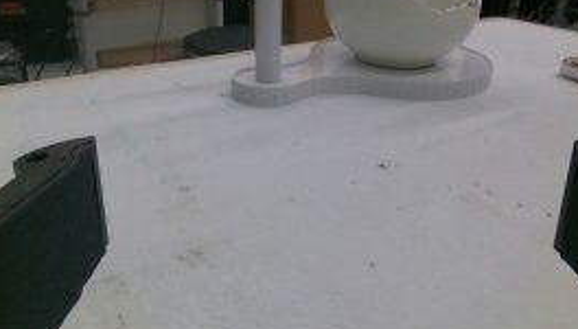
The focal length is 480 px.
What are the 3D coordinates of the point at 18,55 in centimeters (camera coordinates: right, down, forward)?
(-86.7, -34.8, 148.5)

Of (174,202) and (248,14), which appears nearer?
(174,202)

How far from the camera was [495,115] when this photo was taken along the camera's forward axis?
1.186ft

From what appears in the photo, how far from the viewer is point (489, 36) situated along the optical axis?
1.946 feet

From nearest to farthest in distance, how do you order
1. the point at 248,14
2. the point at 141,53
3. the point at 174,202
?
the point at 174,202 < the point at 141,53 < the point at 248,14

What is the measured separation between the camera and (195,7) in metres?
1.950

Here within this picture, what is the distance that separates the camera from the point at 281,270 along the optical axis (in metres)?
0.201

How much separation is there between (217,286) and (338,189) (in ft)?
0.305

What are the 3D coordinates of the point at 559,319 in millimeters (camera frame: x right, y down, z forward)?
(101, 57, 182)

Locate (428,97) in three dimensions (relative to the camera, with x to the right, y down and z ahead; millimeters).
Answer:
(112, -54, 383)

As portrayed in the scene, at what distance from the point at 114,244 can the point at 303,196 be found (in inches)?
3.75

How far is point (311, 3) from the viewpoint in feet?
7.455

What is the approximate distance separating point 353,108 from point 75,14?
160.3 cm

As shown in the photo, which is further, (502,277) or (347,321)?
(502,277)

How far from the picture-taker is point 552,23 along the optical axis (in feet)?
11.225

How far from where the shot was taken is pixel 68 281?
77 millimetres

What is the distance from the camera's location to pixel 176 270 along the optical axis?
7.82 inches

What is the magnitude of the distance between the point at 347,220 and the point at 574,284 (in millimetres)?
98

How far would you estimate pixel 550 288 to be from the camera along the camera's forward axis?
0.196m

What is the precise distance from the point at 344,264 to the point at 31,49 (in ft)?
8.119

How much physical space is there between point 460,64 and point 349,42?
4.23 inches

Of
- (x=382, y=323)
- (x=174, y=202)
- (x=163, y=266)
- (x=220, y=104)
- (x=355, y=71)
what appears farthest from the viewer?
(x=355, y=71)
